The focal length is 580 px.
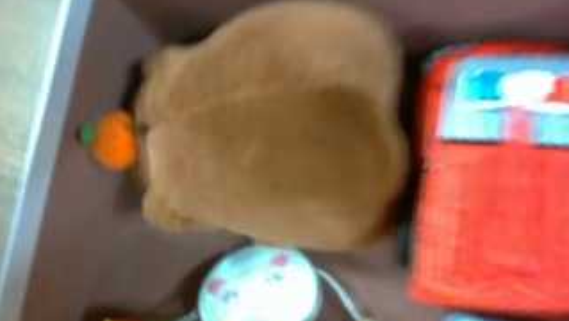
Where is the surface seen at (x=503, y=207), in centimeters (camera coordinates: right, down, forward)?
(6.3, 1.4, 18.0)

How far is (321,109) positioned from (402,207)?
0.053 m

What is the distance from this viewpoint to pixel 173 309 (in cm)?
26.0

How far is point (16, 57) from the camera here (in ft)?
1.022

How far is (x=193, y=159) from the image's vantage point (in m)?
0.198

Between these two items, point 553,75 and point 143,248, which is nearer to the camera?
point 553,75

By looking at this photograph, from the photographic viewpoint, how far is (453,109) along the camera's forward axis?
0.192 meters

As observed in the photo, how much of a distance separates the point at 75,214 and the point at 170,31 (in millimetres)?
90

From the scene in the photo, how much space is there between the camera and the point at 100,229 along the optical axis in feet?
0.765

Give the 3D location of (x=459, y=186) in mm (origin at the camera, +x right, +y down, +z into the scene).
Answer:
(51, 8, 184)

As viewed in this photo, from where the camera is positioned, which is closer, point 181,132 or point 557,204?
point 557,204

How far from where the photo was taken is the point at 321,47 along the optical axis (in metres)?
0.194

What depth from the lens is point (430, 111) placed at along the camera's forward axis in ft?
0.659

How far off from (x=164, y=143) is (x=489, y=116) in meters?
0.105

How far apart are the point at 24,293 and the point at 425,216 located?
0.448 ft

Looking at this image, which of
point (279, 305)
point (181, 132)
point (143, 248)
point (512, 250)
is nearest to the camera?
point (512, 250)

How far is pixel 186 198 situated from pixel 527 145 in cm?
10.9

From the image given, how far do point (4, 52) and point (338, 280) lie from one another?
0.737 feet

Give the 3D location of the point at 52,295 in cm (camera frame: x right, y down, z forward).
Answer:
(-8.7, 5.1, 20.6)

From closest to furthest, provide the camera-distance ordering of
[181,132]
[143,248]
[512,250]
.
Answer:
[512,250]
[181,132]
[143,248]

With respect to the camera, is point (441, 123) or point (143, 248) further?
point (143, 248)

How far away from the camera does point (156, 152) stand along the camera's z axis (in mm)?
205

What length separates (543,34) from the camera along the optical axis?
8.46 inches
